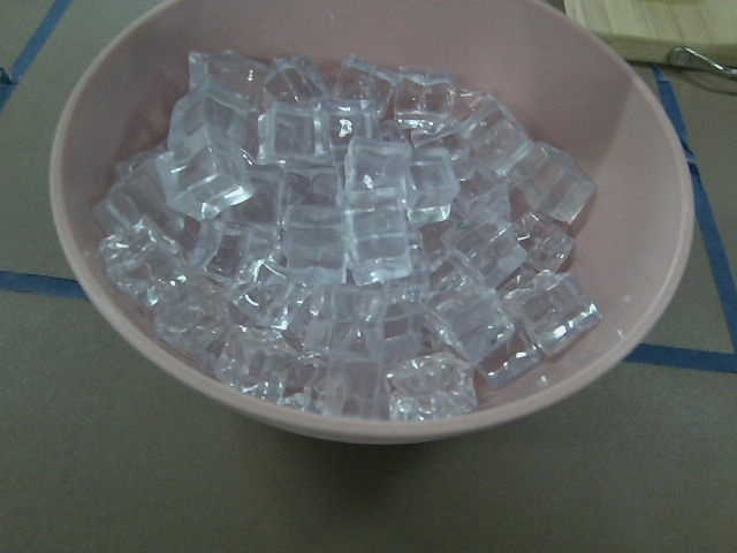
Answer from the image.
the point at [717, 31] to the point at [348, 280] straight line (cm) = 33.9
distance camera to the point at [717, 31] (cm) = 35.6
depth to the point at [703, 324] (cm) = 25.9
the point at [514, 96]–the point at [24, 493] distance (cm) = 25.7
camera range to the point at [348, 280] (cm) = 18.7
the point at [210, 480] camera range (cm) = 20.6
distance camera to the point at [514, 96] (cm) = 24.1
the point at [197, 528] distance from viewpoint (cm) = 19.8
